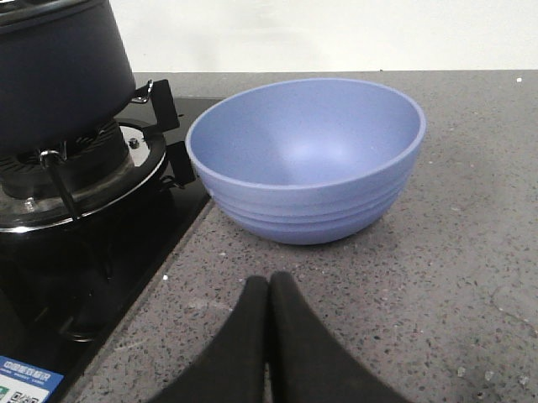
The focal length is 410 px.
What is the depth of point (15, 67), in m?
0.258
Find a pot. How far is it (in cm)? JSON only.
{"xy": [65, 73], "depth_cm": 27.8}
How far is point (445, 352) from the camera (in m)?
0.201
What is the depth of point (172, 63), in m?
0.601
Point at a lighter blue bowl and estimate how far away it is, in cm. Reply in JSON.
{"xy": [305, 159], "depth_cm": 33.0}
